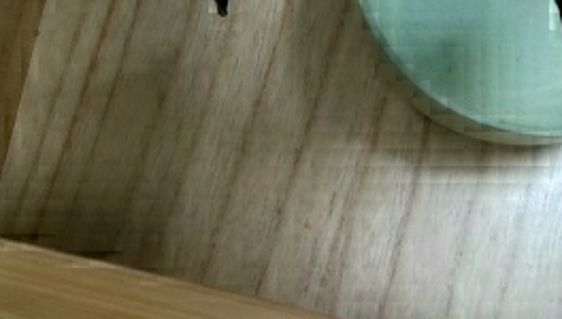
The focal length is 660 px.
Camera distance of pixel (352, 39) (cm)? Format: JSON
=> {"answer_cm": 24.4}
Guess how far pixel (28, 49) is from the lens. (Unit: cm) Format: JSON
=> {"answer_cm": 25.0}
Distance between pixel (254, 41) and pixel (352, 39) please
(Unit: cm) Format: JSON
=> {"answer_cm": 3.7}
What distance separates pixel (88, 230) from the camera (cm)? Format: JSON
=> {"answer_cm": 24.3}
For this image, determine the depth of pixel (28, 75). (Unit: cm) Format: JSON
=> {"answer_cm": 25.2}
